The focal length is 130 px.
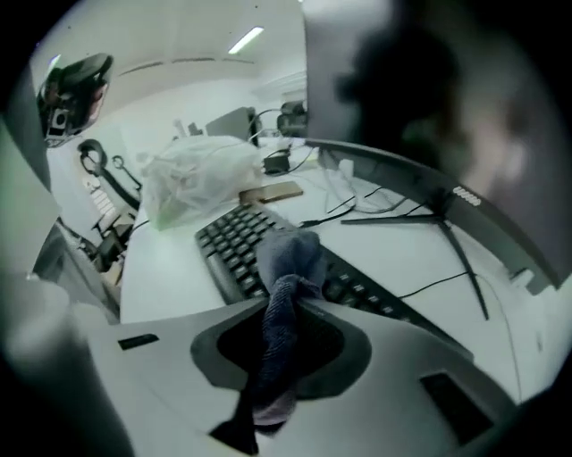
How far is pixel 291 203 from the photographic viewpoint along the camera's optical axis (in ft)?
0.945

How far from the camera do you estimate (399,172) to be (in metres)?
0.240

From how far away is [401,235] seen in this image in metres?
0.190

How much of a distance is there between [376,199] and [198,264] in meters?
0.377

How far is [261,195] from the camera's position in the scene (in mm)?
307

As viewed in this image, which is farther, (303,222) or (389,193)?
(389,193)

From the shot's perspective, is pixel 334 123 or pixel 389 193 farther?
pixel 389 193

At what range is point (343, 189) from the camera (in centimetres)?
31.2

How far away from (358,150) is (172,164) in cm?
37.2

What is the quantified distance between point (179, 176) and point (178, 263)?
18.4 cm

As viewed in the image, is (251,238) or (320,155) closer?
(251,238)

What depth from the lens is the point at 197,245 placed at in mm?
215

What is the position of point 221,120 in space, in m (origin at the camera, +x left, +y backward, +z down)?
(0.419, -0.693, -0.709)

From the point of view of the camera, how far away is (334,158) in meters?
0.342

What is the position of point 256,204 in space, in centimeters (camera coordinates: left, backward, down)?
(5.4, -25.0, -4.6)

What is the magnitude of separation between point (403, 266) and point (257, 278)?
0.200 m

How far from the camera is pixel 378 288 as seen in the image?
0.118 m

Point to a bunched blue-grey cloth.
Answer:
(290, 260)
